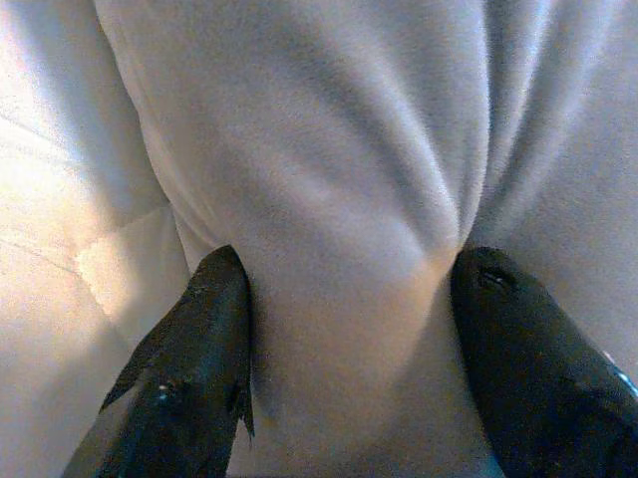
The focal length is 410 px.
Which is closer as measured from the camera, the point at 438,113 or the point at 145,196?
the point at 438,113

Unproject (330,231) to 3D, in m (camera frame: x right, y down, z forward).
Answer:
(0.002, -0.002, 0.074)

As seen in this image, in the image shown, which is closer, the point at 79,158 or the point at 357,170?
the point at 357,170

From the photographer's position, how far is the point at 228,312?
0.072m

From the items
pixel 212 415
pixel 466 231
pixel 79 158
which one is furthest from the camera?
pixel 79 158

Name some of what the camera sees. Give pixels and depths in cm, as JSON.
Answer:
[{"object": "grey fabric", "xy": [348, 199], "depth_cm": 7.4}]

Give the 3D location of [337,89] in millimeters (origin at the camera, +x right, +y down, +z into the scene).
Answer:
(3, -25, 67)

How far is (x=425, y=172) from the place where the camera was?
0.075m

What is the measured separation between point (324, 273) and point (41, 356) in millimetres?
76

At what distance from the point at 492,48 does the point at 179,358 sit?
75 millimetres

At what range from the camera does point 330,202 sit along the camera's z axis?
73 mm

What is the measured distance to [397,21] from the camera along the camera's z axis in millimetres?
65

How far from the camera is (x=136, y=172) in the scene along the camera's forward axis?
0.115 metres

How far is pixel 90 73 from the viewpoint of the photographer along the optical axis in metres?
0.107

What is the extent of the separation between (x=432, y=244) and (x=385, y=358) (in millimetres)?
24

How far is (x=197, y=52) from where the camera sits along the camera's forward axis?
66mm

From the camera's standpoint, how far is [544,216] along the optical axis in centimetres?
9.0
